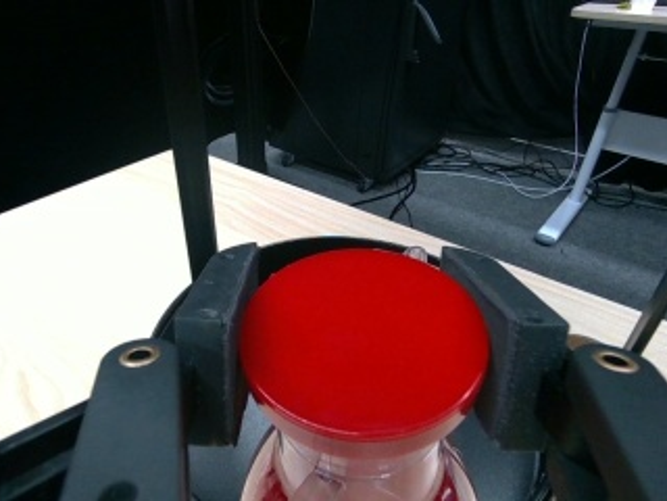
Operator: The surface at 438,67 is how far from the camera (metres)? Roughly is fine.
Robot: 1.85 metres
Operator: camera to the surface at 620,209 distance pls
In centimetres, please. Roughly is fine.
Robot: 187 centimetres
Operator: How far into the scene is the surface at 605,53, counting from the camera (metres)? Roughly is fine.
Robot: 1.68 metres
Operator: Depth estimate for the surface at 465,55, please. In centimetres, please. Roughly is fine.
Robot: 202 centimetres
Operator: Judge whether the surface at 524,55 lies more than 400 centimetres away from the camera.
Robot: No
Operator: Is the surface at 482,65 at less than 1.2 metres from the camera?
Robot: No
